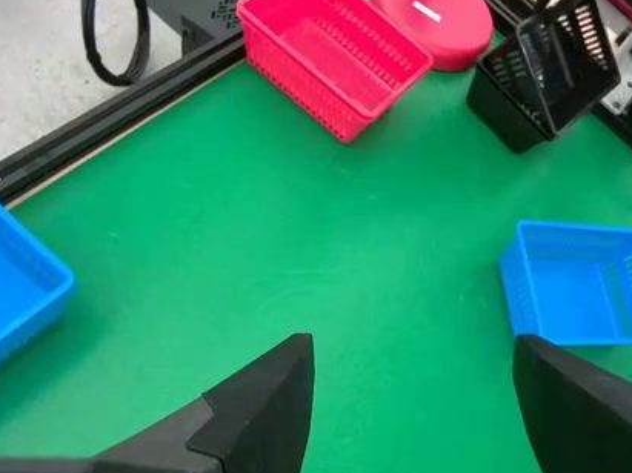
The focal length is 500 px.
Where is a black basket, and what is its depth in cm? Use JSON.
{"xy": [548, 71], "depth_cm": 52.5}
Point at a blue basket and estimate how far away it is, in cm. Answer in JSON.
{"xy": [586, 298], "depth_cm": 50.1}
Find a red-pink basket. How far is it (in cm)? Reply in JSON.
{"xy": [329, 51], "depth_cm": 50.6}
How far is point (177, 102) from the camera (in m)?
0.44
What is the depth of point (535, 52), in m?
0.50
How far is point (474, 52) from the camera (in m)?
0.56
